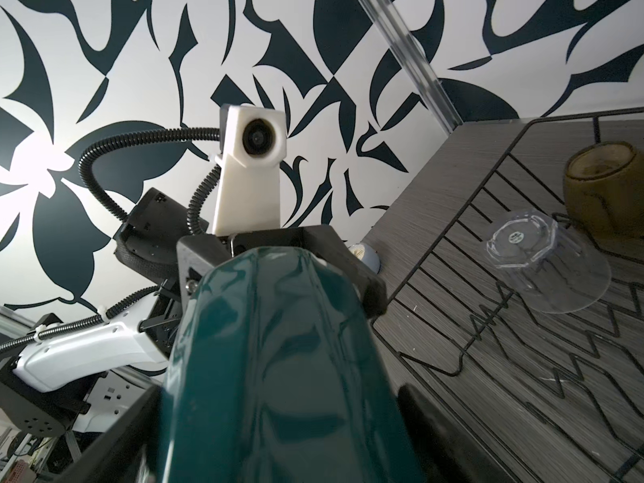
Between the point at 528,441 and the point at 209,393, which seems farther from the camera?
the point at 528,441

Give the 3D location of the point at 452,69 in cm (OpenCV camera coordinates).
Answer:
(27.1, -34.5, 63.4)

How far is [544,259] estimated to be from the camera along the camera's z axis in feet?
0.97

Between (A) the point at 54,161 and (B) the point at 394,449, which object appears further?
(A) the point at 54,161

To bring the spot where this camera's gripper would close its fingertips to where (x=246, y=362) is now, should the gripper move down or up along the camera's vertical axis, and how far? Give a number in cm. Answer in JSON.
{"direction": "up", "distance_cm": 2.2}

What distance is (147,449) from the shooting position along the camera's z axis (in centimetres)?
7.2

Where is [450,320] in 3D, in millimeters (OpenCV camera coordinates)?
(187, 113, 441)

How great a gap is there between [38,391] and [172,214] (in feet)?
0.91

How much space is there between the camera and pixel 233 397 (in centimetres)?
6.0

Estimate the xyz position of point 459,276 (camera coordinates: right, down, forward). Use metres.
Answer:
(0.209, 0.052, 0.463)

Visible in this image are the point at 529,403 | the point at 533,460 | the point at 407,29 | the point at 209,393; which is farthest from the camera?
the point at 407,29

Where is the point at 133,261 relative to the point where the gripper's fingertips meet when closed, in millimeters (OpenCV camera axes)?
(-139, -36, 108)

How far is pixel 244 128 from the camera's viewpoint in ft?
0.50

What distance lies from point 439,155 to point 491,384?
48.4cm

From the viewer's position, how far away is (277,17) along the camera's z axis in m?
0.55

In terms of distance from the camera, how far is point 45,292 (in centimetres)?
53.6

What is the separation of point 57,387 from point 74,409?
41 millimetres

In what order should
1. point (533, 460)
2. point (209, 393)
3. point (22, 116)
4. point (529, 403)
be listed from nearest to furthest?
point (209, 393), point (533, 460), point (529, 403), point (22, 116)

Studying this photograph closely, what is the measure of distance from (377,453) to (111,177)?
0.68 meters

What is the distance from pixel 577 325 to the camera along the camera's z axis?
34.2cm

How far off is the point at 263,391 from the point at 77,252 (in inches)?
28.37

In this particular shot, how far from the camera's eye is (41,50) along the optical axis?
1.383ft

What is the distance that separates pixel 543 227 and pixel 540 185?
0.22 m

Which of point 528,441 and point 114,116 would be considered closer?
point 528,441

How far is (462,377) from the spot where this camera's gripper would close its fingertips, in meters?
0.37

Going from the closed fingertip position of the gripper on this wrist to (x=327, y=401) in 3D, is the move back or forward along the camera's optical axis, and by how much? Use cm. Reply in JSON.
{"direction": "back", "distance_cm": 2.8}

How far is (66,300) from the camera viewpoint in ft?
1.83
